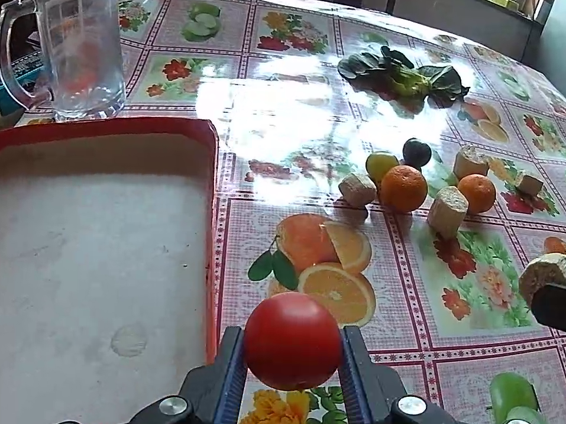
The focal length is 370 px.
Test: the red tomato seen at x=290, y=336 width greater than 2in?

no

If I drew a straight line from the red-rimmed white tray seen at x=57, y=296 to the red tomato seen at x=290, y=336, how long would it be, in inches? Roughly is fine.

approx. 6in

